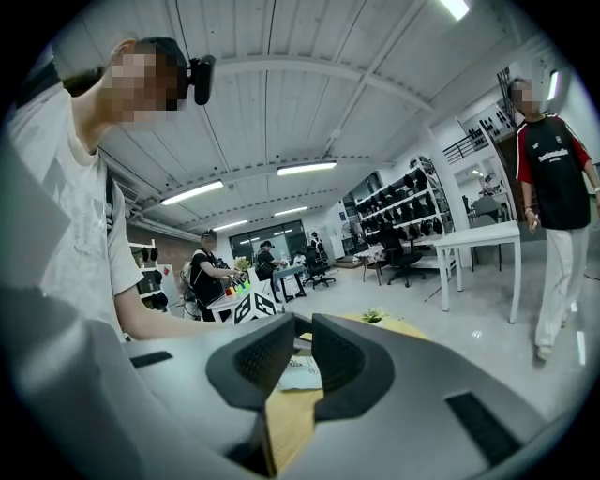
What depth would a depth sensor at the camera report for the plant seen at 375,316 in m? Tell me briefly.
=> It's 0.42 m away.
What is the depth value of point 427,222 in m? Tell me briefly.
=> I'd say 1.96 m.
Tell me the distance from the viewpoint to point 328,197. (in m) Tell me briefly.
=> 4.86 m or so.
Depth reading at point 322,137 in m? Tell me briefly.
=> Depth: 2.20 m.
